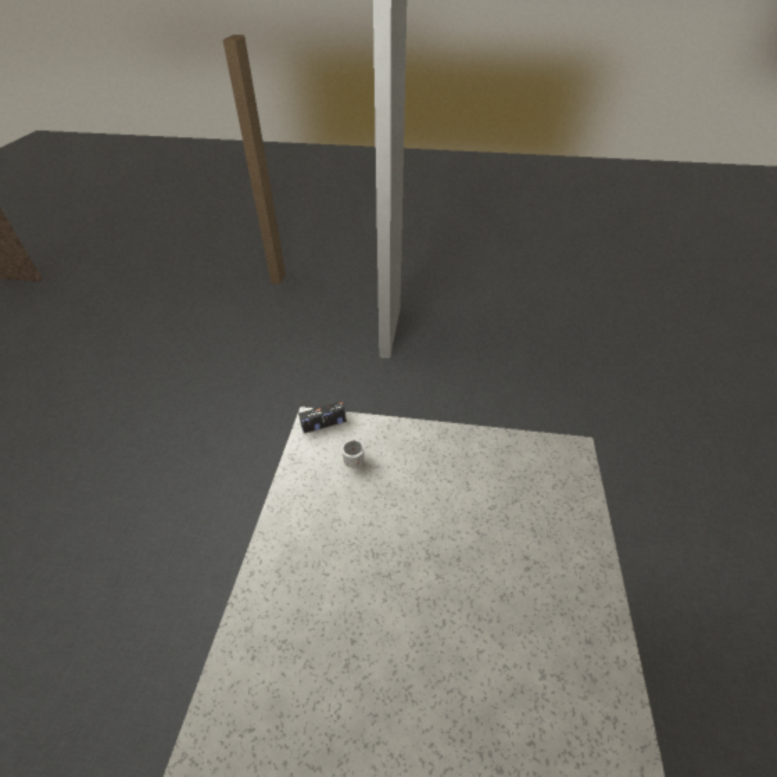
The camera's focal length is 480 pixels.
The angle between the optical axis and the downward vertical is 45 deg.
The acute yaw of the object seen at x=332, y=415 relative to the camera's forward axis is 69 deg.
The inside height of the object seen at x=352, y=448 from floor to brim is 42 mm.
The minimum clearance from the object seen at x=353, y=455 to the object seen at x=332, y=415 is 96 mm.
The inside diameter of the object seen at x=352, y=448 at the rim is 45 mm.
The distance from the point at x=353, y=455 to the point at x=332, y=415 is 146 mm.
